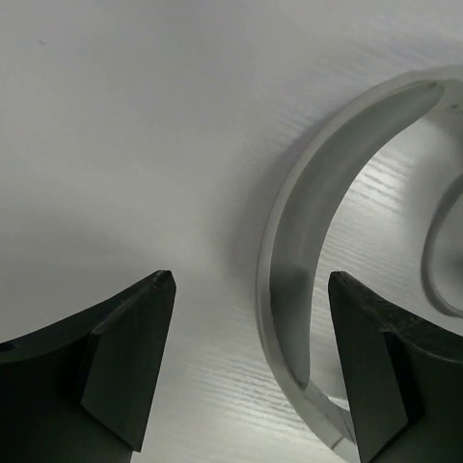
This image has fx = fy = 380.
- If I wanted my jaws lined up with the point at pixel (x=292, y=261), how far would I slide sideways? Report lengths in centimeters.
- 1.9 centimetres to the right
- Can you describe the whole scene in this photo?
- A pale grey-white band stands on a light surface with faint wood-like grain, running out of view on the right. Part of a thin, dark curved object is visible inside it at the right edge. Black gripper fingers reach in from the bottom corners.
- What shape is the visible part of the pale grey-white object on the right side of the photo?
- A curved arc, like a C
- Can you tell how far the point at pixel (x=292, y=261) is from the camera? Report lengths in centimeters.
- 16.9 centimetres
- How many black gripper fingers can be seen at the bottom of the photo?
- Two
